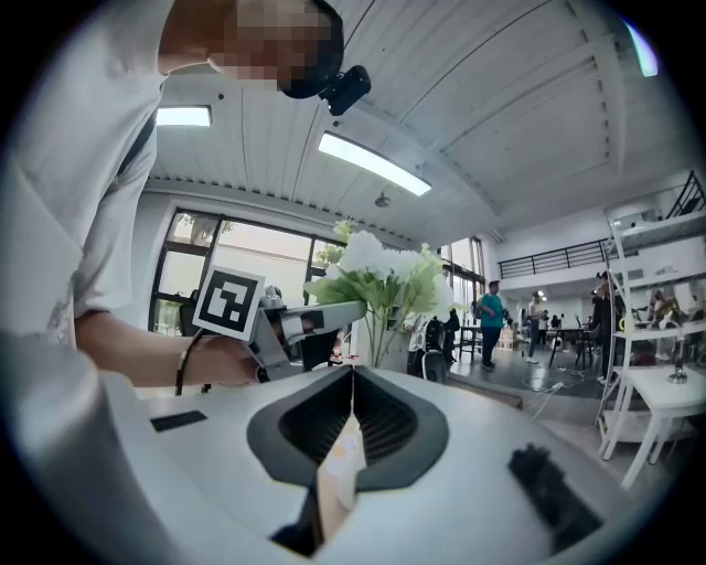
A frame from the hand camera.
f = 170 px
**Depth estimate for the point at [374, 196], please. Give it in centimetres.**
Roughly 230.1 cm from the viewpoint.

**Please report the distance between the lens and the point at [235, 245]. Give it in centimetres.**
I'd estimate 243.2 cm.

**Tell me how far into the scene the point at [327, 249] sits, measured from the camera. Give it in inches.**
122.4 in, roughly.

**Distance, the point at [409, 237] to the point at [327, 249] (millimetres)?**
They're about 1782 mm apart.

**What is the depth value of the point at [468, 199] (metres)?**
Somewhere near 1.987 m.

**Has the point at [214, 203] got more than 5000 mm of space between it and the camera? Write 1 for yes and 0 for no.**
0

